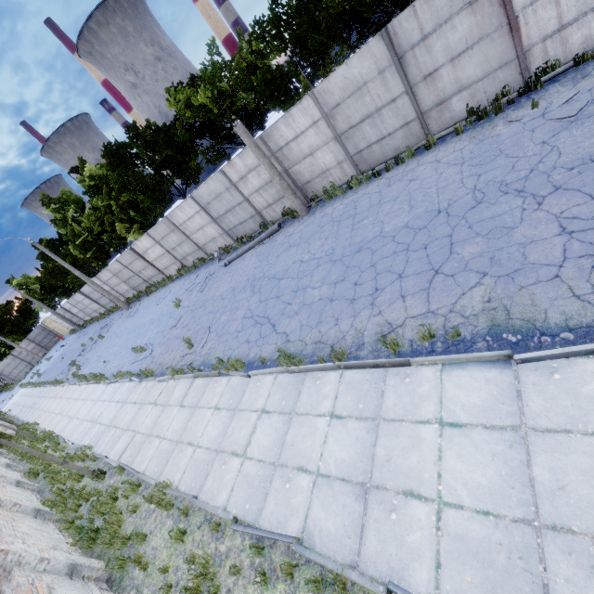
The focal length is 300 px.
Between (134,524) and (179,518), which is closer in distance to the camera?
(179,518)

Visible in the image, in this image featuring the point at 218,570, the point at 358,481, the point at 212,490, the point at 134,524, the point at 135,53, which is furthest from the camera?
the point at 135,53

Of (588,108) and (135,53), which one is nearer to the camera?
(588,108)

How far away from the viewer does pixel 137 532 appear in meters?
6.70

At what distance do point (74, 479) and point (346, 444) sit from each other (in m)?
10.8

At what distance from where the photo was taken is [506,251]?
18.4 ft

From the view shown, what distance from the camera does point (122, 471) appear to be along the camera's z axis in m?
9.05

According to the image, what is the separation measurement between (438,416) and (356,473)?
1554 mm

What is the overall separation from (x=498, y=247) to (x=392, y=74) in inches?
299

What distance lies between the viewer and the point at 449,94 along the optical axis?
32.1 ft

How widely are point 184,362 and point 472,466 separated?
33.3 feet

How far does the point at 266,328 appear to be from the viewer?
9.37 metres

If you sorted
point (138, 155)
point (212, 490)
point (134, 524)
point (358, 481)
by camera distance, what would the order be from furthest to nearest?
point (138, 155) > point (134, 524) > point (212, 490) > point (358, 481)

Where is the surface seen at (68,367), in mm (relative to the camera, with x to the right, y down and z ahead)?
(-21220, 6499, 27547)

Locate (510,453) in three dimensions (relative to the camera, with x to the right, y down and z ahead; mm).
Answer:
(2624, 1926, 3658)

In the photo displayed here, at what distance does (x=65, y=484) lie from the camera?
11.1 metres

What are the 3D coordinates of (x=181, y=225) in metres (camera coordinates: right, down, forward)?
(-7.34, -4.57, 18.86)

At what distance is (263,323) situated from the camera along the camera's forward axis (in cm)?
971

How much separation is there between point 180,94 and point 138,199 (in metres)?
9.05

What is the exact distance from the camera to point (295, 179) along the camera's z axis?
45.5 feet

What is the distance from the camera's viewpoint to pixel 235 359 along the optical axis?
872 cm

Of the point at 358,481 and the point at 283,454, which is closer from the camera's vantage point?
the point at 358,481

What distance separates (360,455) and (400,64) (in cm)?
1133
